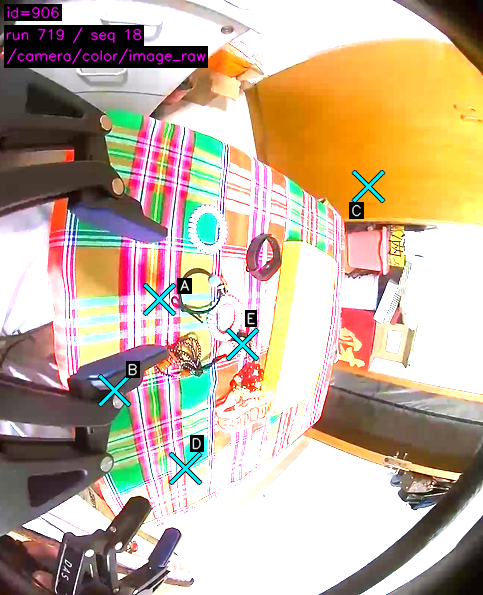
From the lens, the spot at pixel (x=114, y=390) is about 7.1 cm away.
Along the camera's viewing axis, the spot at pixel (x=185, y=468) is 26.1 cm out.
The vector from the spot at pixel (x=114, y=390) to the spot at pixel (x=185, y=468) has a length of 28.9 cm.
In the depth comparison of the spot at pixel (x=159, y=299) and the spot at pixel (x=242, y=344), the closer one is the spot at pixel (x=159, y=299).
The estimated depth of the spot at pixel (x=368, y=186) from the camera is 63.2 cm.
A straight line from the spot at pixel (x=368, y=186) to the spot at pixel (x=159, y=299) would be 81.8 cm long.
